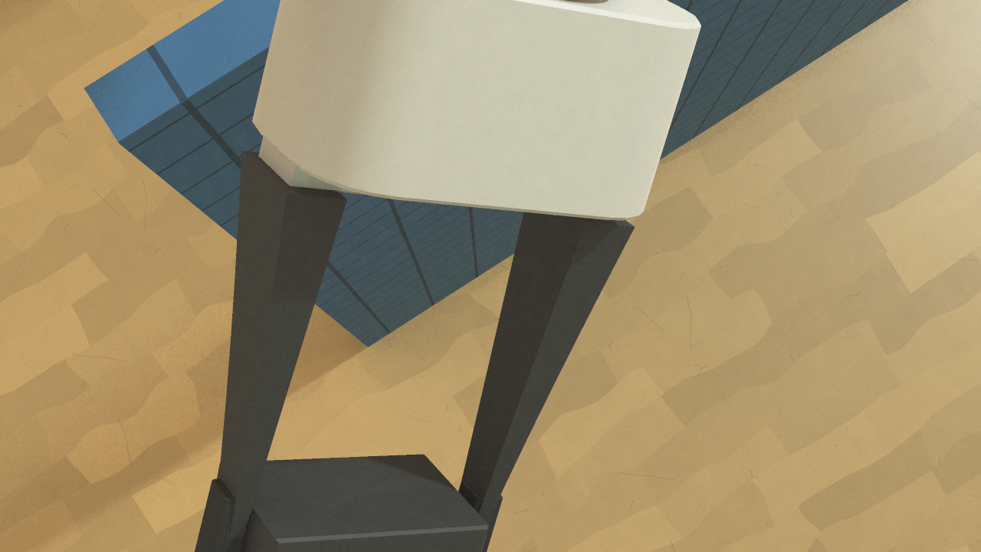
I want to know how far the spot at (490, 526) is from the camera. [meters] Roughly is fine. Use a full sentence.
The distance from the camera to the spot at (490, 526) is 0.5 meters.
I want to know how far the spot at (373, 263) is from the camera. [meters] Roughly is fine. Use a full sentence.
The distance from the camera to the spot at (373, 263) is 1.1 meters.
I want to know how far the spot at (14, 402) is from the camera. [meters] Roughly is fine. Use a full sentence.
The distance from the camera to the spot at (14, 402) is 1.6 meters.
I want to know how far the spot at (77, 46) is from the camera. [meters] Roughly is fine. Use a full sentence.
The distance from the camera to the spot at (77, 46) is 1.6 meters.
